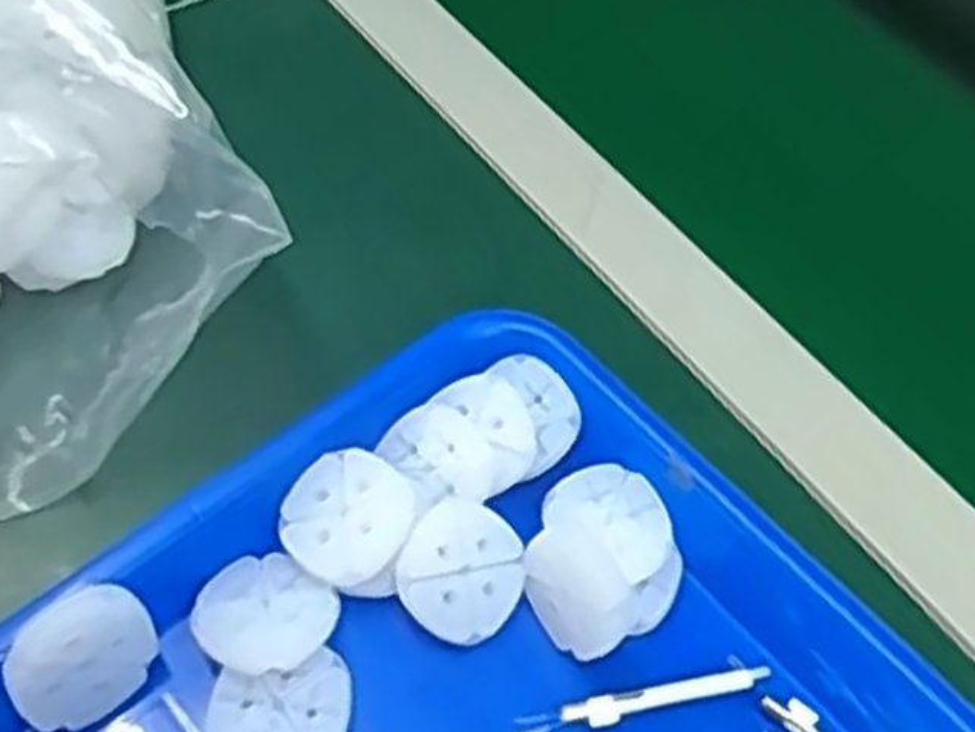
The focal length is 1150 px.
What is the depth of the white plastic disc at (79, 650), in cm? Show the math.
Endpoints: (15, 709), (147, 609)
Real span ≈ 4.2 cm
Span in the image = √((147 − 15)² + (709 − 609)²) = 166 px
Distance = focal length × real span / span in the image = 1150 × 4.2 / 166 = 29.1 cm
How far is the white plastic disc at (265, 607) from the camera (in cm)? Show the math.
Endpoints: (190, 614), (340, 614)
Real span ≈ 4.0 cm
Span in the image = 340 − 190 = 150 px
Distance = focal length × real span / span in the image = 1150 × 4.0 / 150 = 30.7 cm
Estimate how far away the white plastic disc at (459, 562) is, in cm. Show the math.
Endpoints: (459, 497), (459, 647)
Real span ≈ 4.2 cm
Span in the image = 647 − 497 = 150 px
Distance = focal length × real span / span in the image = 1150 × 4.2 / 150 = 32.2 cm
